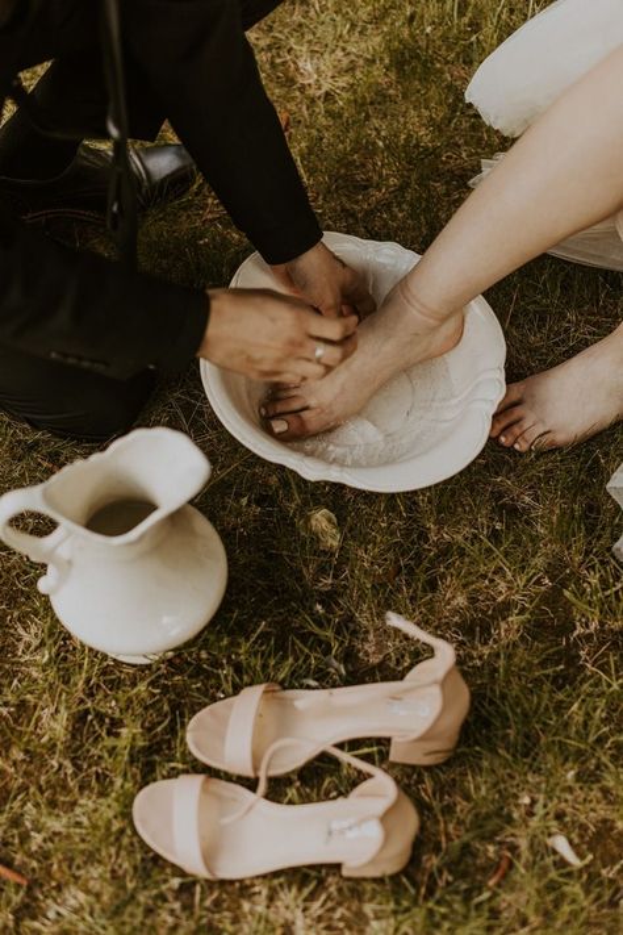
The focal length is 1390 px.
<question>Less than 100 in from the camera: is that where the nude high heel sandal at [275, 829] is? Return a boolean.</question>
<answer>true</answer>
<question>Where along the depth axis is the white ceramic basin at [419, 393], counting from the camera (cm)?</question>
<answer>143.8</answer>
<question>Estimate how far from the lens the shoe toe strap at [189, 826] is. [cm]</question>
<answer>125.1</answer>
